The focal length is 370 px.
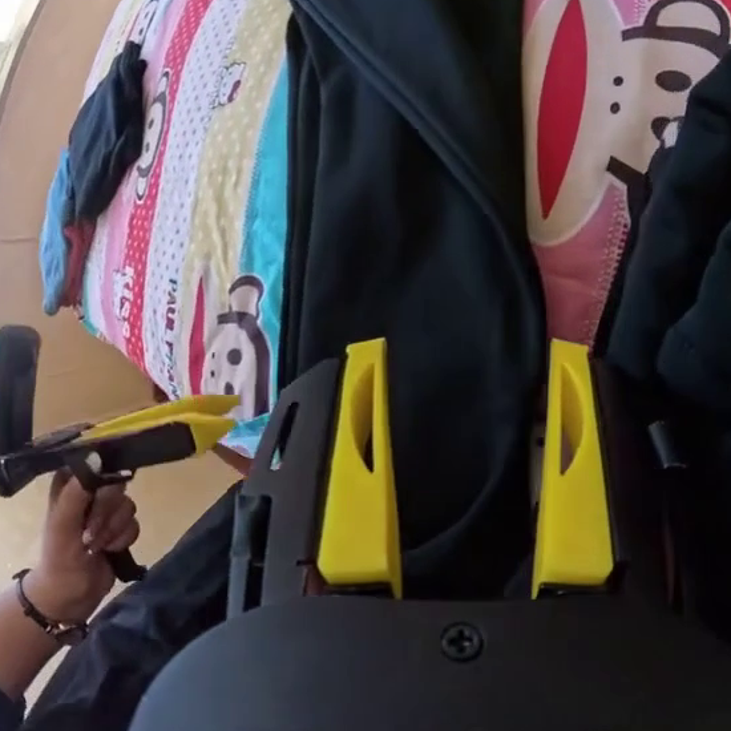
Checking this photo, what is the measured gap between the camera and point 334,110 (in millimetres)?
245

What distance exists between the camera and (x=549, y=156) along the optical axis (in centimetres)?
17.5

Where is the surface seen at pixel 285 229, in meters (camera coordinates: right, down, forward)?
(-0.072, -0.114, 0.308)

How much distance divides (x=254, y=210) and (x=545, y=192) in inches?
10.20

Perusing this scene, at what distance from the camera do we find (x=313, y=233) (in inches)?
10.36

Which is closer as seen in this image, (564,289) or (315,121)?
(564,289)

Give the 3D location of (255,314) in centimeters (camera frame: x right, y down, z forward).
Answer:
(-10.3, -4.6, 34.4)

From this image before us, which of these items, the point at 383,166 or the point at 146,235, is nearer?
the point at 383,166

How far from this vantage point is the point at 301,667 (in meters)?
0.04

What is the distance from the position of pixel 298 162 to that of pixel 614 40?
24.8cm

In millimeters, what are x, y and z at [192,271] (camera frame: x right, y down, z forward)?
(-204, -103, 409)

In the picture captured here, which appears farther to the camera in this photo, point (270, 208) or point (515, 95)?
point (270, 208)

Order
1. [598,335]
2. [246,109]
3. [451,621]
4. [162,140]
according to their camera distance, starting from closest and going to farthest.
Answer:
[451,621], [598,335], [246,109], [162,140]

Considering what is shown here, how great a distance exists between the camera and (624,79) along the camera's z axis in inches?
5.44

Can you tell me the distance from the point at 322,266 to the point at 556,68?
0.20 m

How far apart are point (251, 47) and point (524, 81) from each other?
0.33 meters

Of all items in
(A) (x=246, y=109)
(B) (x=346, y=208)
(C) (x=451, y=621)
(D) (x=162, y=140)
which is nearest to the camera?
(C) (x=451, y=621)

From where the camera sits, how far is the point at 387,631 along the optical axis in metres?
0.05

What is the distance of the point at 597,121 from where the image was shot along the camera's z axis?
0.505ft

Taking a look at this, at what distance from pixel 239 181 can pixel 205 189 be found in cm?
7.1

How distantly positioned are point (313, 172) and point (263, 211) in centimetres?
7.0

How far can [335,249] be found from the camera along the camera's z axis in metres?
0.25

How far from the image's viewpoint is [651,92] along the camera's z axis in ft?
0.43
